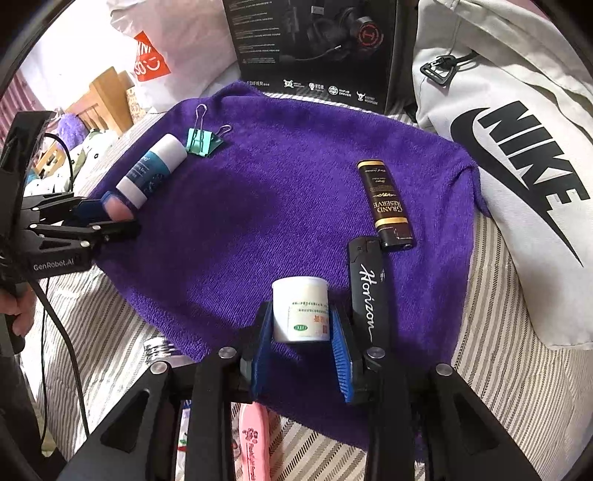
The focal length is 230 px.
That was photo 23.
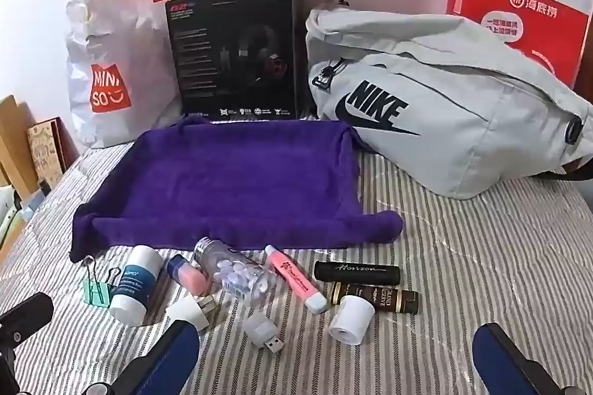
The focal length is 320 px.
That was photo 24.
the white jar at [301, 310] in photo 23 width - 2.7 cm.
